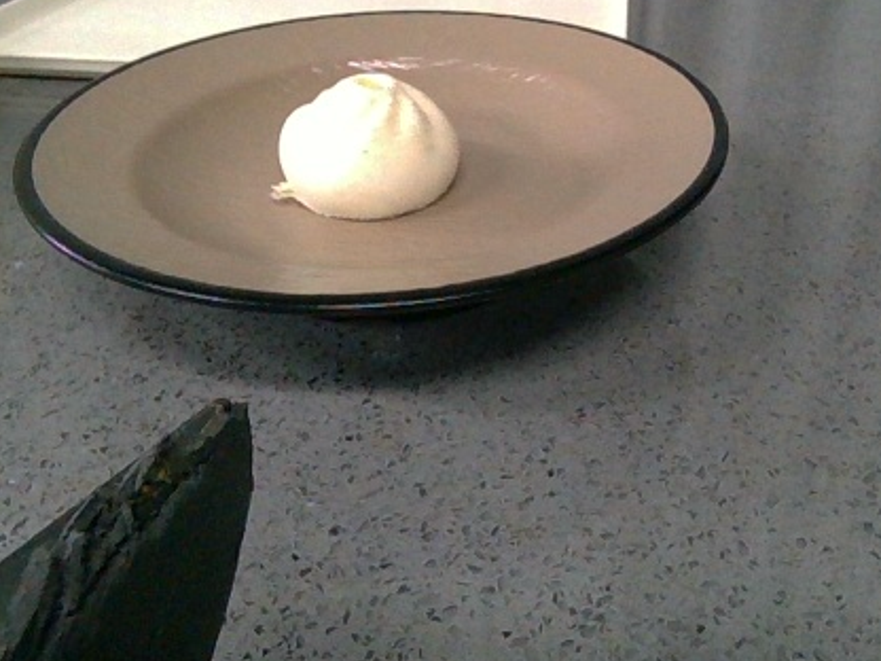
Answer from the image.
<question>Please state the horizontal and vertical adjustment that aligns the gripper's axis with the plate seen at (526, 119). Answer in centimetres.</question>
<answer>0.1 to the left and 5.6 down</answer>
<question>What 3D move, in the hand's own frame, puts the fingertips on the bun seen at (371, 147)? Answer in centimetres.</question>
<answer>5.1 to the left, 3.8 down and 16.7 forward</answer>
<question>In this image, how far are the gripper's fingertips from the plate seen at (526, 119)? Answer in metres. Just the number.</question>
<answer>0.239</answer>
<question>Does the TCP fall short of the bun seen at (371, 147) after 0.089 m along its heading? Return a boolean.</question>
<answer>true</answer>
